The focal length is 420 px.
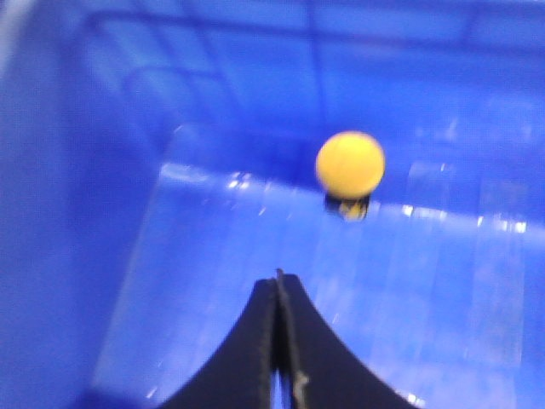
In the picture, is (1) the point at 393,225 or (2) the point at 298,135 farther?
(2) the point at 298,135

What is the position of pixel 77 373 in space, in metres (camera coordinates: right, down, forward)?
(-0.129, 0.120, 0.284)

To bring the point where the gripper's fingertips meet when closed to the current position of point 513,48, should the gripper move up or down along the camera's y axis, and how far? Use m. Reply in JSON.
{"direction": "up", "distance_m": 0.097}

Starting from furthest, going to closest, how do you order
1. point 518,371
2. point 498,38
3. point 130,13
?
point 518,371
point 130,13
point 498,38

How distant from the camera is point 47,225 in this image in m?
0.24

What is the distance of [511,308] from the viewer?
0.901 feet

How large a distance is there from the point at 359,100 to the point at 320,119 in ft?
0.13

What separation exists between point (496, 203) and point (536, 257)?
43 mm

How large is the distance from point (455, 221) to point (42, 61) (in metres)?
0.27

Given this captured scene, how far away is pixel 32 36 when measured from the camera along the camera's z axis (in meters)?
0.21

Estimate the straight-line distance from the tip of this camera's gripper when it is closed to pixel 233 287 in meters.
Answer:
0.20

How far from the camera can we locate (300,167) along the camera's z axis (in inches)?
12.79

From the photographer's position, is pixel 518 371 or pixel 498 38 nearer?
pixel 498 38

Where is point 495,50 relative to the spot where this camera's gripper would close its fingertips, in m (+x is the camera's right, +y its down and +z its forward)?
(0.100, -0.098, 0.076)

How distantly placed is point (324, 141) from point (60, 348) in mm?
228

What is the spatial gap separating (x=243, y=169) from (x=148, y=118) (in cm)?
8.1

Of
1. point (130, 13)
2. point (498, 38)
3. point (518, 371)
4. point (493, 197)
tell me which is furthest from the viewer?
point (493, 197)

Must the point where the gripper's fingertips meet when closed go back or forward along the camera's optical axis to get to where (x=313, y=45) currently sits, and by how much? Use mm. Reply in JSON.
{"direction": "forward", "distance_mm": 101}

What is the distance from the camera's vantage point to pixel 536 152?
27.1 cm

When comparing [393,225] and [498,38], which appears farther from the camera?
[393,225]

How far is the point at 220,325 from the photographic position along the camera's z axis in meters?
0.30

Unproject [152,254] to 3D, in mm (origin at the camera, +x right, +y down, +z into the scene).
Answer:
(-91, 46, 324)

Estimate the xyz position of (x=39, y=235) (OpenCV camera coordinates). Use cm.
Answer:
(-12.7, 2.2, 23.3)

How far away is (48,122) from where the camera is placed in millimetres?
225

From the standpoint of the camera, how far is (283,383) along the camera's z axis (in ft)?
0.32

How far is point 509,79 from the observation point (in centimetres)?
20.9

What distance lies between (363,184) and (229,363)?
0.18 m
